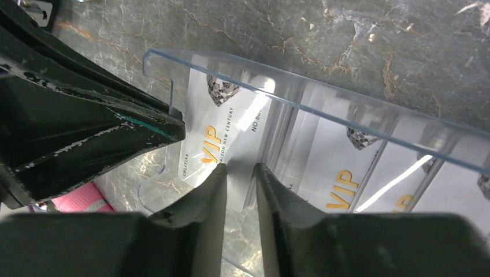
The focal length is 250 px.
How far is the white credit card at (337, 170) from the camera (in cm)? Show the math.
Real size ~ 3.1 cm
Edge pixels: (308, 158), (362, 180)
Size in the image = sqrt((362 - 308)**2 + (180 - 158)**2) = 58 px
Depth = focal length * real size / size in the image = 250 * 3.1 / 58 = 13.4 cm
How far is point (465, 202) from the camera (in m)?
0.12
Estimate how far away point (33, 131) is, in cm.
10.9
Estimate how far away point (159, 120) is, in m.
0.14
